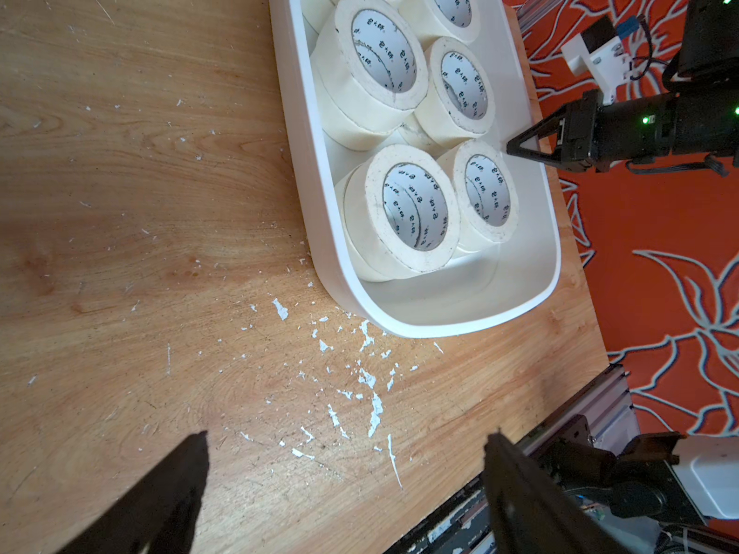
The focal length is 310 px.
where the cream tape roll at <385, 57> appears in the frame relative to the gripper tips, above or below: above
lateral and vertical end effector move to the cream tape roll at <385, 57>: right: 4.6 cm, up: 12.7 cm
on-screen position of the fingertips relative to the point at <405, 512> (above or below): above
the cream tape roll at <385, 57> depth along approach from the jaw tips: 31.5 cm
